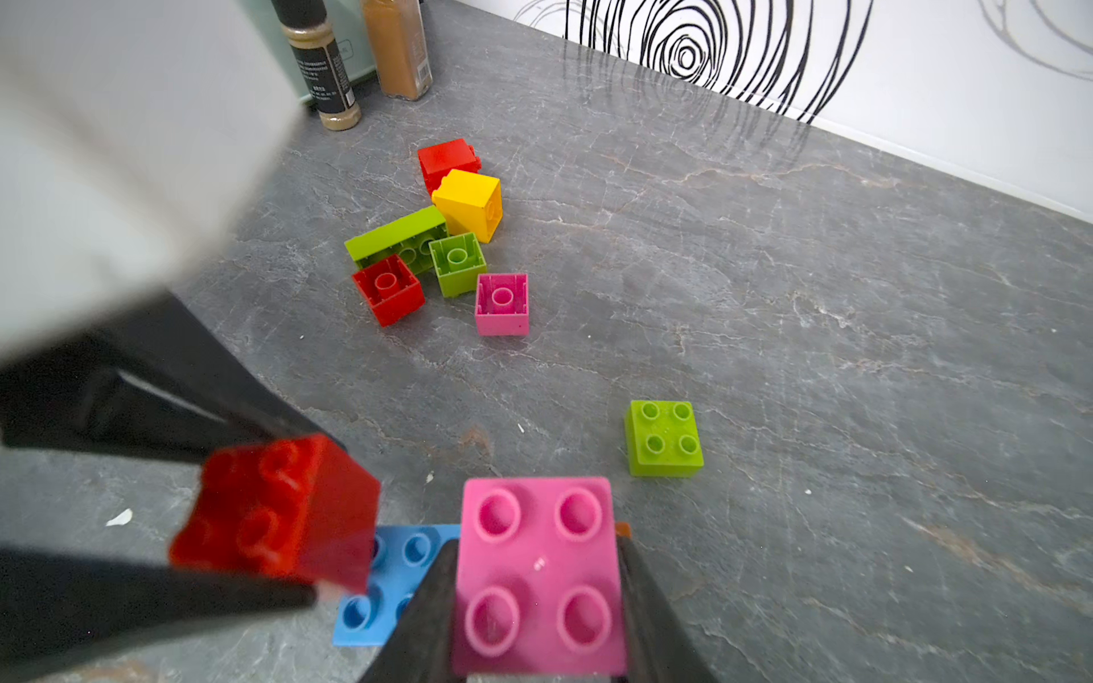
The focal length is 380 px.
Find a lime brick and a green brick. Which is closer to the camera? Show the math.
Lime brick: pixel (457, 252), depth ≈ 25.3 cm
Green brick: pixel (662, 430), depth ≈ 19.2 cm
Comparison: 19.2 < 25.3
Answer: green brick
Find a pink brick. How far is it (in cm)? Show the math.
Position in the image: (537, 575)
Endpoints: (456, 577), (619, 576)
Apparent size = √((619 − 456)² + (577 − 576)²) = 163 px
Physical size ≈ 3.1 cm
Depth = focal length × physical size / apparent size = 380 × 3.1 / 163 = 7.2 cm
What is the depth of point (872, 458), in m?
0.205
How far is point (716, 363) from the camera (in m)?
0.235
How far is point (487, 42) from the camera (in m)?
0.480
